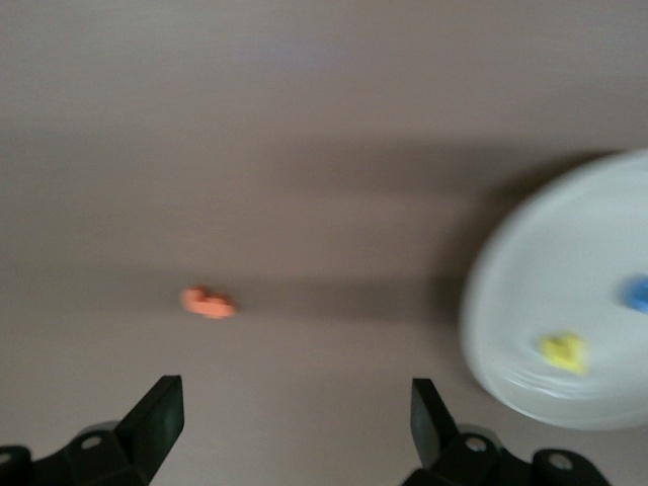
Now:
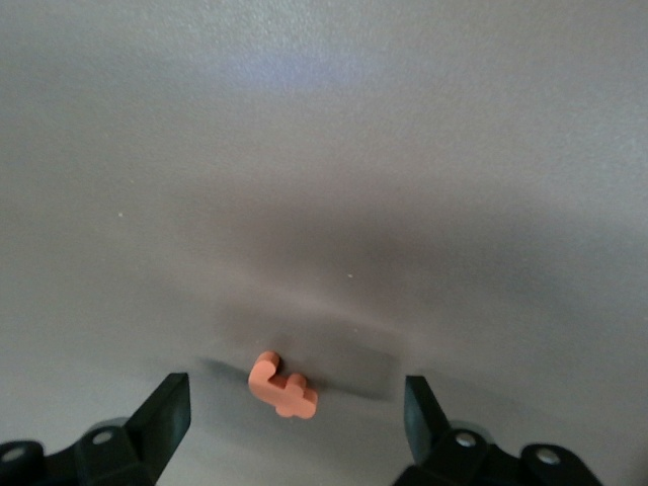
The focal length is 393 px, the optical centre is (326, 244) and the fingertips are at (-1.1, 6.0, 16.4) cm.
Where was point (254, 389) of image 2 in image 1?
[186, 307]
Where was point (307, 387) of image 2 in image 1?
[229, 299]
